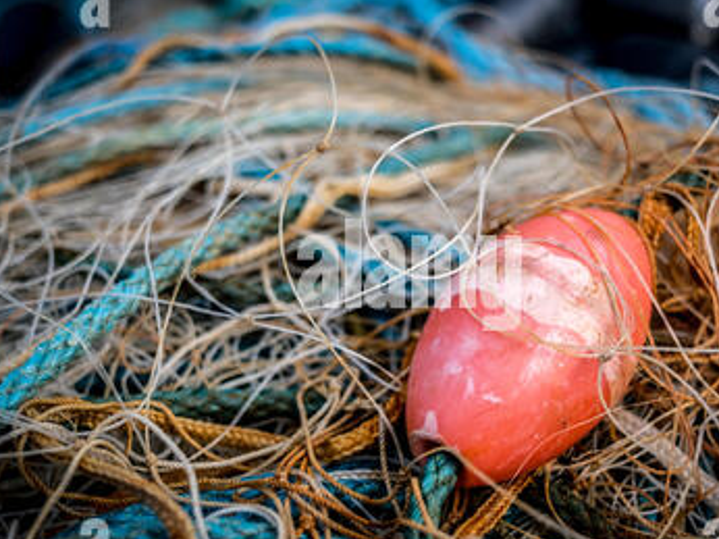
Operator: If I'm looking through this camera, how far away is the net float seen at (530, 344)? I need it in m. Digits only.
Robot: 0.313
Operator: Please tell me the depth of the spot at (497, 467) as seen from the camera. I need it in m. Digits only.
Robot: 0.317
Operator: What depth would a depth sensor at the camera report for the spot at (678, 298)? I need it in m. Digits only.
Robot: 0.376
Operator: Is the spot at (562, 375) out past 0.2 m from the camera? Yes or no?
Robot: yes
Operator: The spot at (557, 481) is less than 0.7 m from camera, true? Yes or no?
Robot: yes
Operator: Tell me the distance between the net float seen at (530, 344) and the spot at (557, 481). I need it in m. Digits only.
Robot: 0.075
